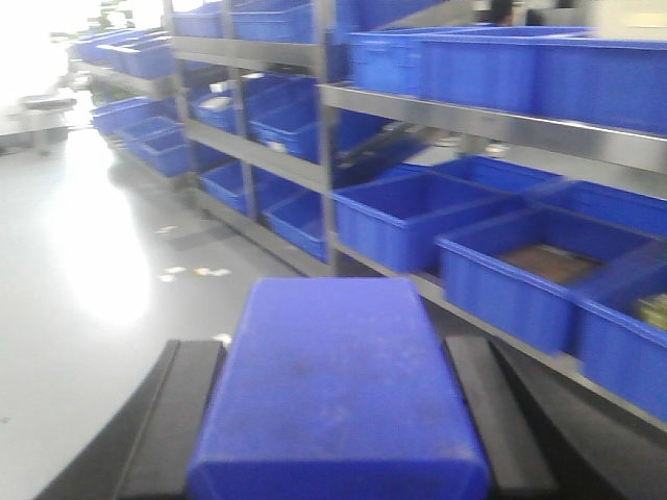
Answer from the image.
What's the distance from my viewpoint to point (332, 163)?
=> I'd estimate 5.6 ft.
Tell me how far into the scene point (127, 323) sits, measured from the camera.
=> It's about 6.7 ft away.
Work out how far point (388, 218) is from point (26, 226).
=> Estimated: 8.3 ft.
If I drew a straight line from point (69, 327) to point (332, 163), how long would it be?
=> Looks like 4.1 ft.
